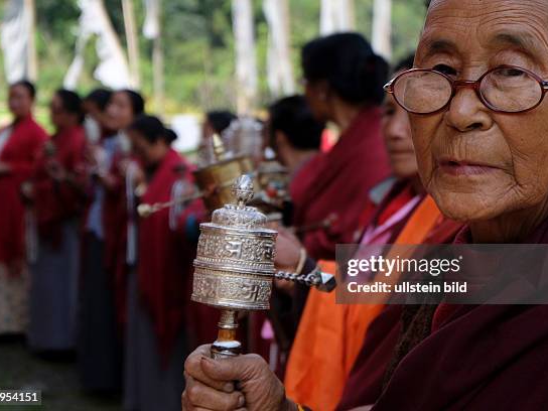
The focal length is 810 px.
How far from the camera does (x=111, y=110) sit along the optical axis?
6162 millimetres

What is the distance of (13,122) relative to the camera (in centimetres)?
730

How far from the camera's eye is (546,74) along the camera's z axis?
1.17 m

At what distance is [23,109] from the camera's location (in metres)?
7.21

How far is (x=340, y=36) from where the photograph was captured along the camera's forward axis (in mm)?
3490

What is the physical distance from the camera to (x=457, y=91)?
4.02 feet

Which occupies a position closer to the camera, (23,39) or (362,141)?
(362,141)

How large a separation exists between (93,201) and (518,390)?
5.33 meters

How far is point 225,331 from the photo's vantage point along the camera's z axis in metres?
1.25

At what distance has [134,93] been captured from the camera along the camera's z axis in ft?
19.9

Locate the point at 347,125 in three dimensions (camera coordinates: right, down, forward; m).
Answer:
(0.32, -0.35, 3.56)

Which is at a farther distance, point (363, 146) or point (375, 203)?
point (363, 146)

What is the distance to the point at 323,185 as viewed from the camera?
3498 mm

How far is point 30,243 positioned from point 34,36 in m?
3.46

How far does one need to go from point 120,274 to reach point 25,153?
6.96 ft

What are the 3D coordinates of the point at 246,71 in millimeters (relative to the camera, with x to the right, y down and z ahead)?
(-396, -1922, 11605)

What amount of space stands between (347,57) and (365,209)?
71 cm

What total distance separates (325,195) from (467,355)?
2.29 metres

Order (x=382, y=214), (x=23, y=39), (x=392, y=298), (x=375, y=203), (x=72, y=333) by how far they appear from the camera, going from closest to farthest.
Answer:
(x=392, y=298) < (x=382, y=214) < (x=375, y=203) < (x=72, y=333) < (x=23, y=39)

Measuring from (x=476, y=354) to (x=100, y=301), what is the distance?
16.8 ft

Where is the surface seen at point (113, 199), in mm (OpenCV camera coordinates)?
(-1168, -40, 5911)

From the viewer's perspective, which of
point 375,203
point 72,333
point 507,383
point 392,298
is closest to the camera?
point 507,383
